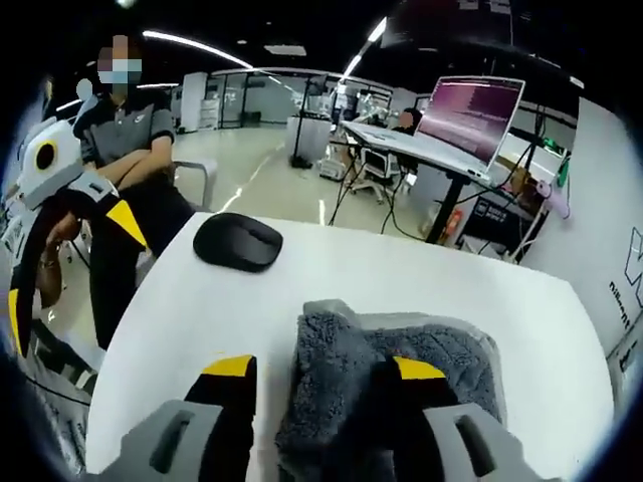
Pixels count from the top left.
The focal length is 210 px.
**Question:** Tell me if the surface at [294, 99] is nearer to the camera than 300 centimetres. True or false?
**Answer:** False

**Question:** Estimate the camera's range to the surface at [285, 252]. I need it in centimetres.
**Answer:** 22.6

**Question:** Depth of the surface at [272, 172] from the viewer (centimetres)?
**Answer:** 270.1

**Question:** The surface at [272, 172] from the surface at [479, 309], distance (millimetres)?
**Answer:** 2930

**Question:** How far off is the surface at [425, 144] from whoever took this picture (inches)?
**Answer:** 16.5

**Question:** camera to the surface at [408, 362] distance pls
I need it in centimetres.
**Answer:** 9.7

